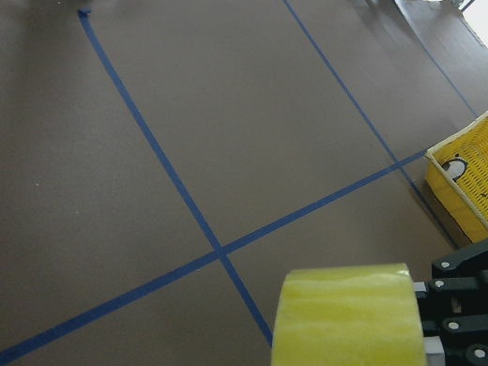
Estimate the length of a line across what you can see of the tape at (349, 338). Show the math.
True span ≈ 5.8 cm
Edge pixels: (274, 334), (421, 334)
Span in pixels = 421 - 274 = 147 px
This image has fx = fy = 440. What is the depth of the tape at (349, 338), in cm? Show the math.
Depth = focal length * true span / span in pixels = 440 * 5.8 / 147 = 17.4 cm
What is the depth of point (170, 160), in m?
0.502
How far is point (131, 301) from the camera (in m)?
0.400
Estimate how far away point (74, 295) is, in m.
0.377
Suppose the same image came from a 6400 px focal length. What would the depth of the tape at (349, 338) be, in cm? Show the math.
Depth = focal length * true span / span in pixels = 6400 * 5.8 / 147 = 252.5 cm
